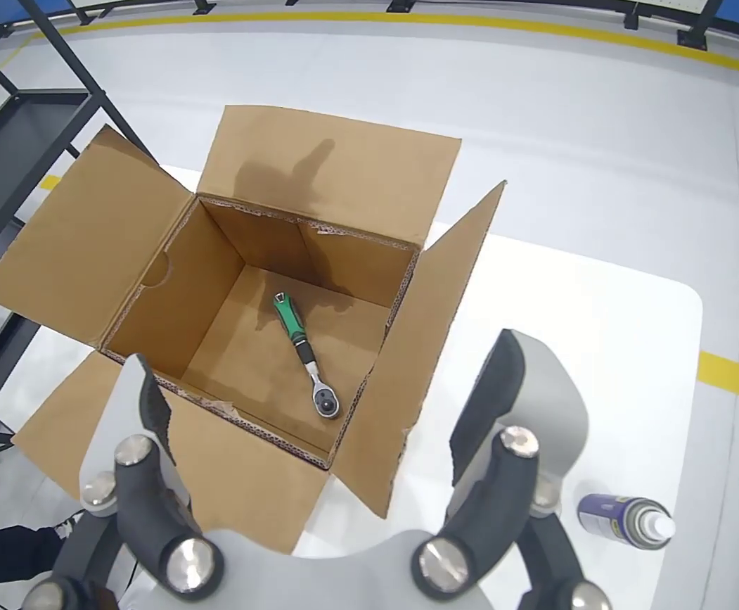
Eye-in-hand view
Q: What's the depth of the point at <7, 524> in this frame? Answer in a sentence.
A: The camera is 0.919 metres from the point at <7, 524>.
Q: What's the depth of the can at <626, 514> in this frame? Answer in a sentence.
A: The camera is 0.301 metres from the can at <626, 514>.
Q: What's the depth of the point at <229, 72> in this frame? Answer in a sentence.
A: The camera is 1.831 metres from the point at <229, 72>.
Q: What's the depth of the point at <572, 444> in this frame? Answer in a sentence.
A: The camera is 0.084 metres from the point at <572, 444>.
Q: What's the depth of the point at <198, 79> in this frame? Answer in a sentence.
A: The camera is 1.828 metres from the point at <198, 79>.
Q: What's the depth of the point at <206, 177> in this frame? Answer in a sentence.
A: The camera is 0.419 metres from the point at <206, 177>.
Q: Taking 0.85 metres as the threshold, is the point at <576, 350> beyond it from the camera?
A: no
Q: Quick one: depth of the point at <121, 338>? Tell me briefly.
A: Close to 0.365 metres.
